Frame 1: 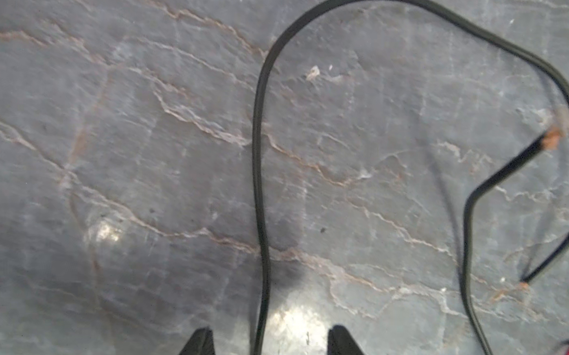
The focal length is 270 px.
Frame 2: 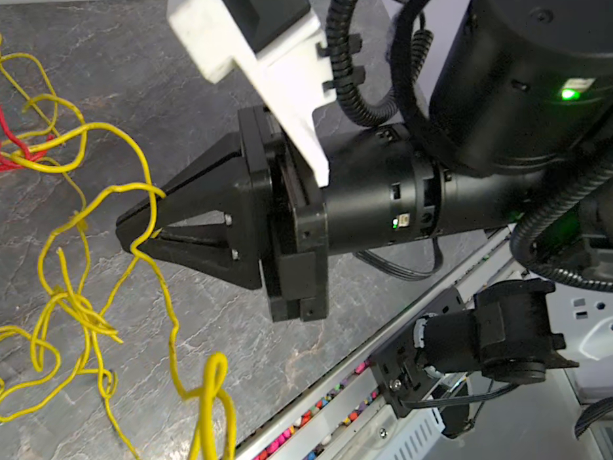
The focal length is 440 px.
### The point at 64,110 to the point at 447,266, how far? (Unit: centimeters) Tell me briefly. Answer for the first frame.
16.8 cm or so.

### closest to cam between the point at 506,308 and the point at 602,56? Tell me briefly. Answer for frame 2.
Going with the point at 602,56.

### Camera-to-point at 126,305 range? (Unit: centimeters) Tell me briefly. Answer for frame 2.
32.1 cm or so.

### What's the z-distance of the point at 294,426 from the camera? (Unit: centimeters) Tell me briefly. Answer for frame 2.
40.7 cm from the camera.

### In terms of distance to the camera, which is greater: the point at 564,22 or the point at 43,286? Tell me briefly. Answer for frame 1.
The point at 564,22 is the farther one.

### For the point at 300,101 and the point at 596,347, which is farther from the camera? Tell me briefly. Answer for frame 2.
The point at 596,347 is further away.

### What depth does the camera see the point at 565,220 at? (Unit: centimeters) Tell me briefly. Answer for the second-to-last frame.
It's 15.0 cm away.

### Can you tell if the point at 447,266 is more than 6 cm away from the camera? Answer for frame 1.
Yes

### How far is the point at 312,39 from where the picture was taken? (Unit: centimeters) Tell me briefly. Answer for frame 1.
I'd say 10.8 cm.

